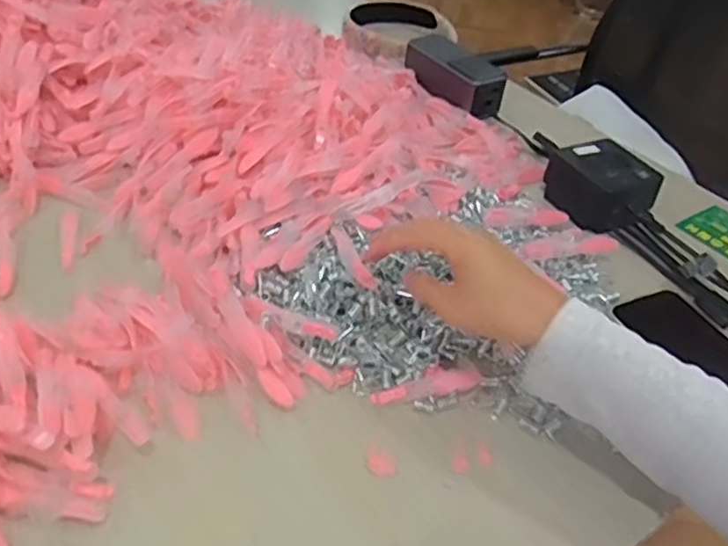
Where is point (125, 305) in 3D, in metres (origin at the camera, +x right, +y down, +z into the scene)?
(-0.166, 0.023, 0.449)

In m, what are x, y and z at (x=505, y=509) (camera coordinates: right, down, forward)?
(0.082, 0.138, 0.379)

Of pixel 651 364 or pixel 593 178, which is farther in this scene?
pixel 593 178

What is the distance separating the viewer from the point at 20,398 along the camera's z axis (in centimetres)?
38.1

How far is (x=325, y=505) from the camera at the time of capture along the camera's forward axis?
14.51 inches

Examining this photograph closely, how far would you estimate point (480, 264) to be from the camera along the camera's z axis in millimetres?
390

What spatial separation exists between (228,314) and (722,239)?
17.92 inches

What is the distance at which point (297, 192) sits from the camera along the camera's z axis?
1.766ft

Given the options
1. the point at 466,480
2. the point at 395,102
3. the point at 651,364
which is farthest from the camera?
the point at 395,102

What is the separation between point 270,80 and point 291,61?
10.7 centimetres

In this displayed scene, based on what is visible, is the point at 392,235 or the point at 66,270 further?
the point at 66,270

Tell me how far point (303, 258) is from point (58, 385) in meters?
0.191

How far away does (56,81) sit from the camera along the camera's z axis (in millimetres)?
611

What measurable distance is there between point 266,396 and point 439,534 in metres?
0.135

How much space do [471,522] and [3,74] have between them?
541 millimetres

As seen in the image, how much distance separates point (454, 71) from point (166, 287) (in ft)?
1.373

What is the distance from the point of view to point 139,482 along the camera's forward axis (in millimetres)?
366

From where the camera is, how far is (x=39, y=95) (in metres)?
0.603

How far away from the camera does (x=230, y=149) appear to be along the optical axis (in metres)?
0.584

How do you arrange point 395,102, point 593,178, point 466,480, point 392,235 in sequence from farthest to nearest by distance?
point 395,102, point 593,178, point 392,235, point 466,480

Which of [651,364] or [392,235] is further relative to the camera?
[392,235]

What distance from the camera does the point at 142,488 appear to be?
1.195 feet

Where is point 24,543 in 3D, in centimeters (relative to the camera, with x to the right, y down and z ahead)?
(-17.8, 14.1, 33.3)
